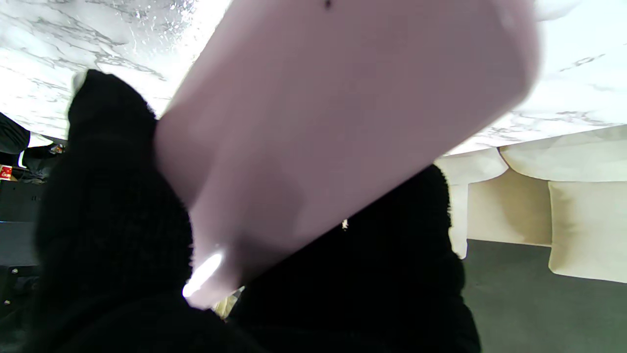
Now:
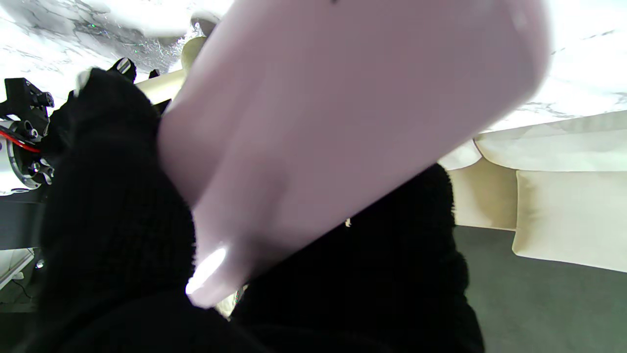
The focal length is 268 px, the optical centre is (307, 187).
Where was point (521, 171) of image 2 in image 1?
[553, 182]
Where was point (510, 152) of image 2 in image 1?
[541, 163]
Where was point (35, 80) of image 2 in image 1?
[59, 108]
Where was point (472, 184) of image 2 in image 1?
[500, 197]
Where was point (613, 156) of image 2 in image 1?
out of view
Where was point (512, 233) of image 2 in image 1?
[548, 249]
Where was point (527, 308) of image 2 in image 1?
[570, 332]
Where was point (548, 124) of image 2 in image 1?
[583, 133]
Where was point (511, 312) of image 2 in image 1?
[552, 336]
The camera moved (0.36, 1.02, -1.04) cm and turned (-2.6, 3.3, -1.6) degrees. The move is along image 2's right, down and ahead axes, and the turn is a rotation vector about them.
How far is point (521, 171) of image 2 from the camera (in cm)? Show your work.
Same point in image 1: (553, 182)
Lens distortion: small
Corrected for the turn = (553, 182) rotated by (2.6, -3.3, 1.6) degrees = (526, 177)
Parallax in y = 177 - 171 = 6 px, too small to triangulate
Depth by eye ≈ 46.7 cm
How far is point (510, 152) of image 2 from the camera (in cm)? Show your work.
Same point in image 1: (541, 163)
Lens distortion: small
Corrected for the turn = (541, 163) rotated by (2.6, -3.3, 1.6) degrees = (517, 158)
Parallax in x = 517 - 510 = 7 px, too small to triangulate
Depth by eye ≈ 47.2 cm
